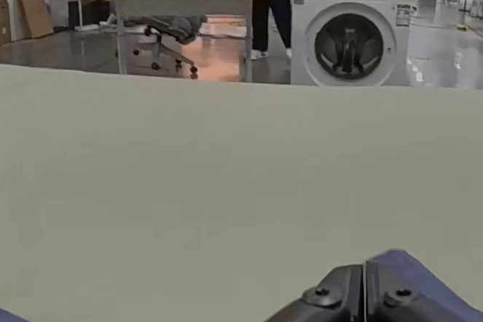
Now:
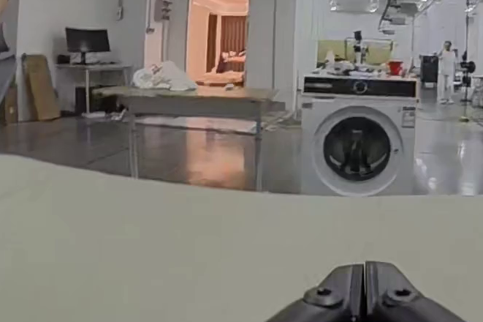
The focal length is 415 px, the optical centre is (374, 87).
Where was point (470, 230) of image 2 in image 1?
[459, 122]
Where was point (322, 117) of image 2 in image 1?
[314, 13]
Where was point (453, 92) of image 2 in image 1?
[452, 1]
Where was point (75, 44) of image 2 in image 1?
out of view
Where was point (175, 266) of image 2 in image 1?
[142, 152]
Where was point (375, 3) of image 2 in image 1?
out of view
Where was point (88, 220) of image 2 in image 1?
[60, 114]
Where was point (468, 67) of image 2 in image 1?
out of view
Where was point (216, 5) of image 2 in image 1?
out of view
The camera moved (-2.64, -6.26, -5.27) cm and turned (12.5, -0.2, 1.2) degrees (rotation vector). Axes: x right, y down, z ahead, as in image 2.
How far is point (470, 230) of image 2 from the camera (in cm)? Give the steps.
In image 1: (459, 122)
Lens distortion: too large to triangulate
Depth by eye: about 82.1 cm
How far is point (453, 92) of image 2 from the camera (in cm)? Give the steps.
In image 1: (452, 1)
Lens distortion: small
Without the rotation = (452, 1) rotated by (-12.5, 0.2, -1.2) degrees = (451, 91)
Shift in x = 451 - 453 = -2 px, too small to triangulate
Depth by eye: about 769.0 cm
